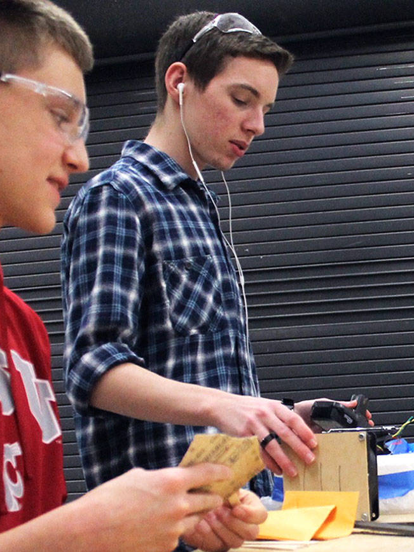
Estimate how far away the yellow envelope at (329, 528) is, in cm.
144.3
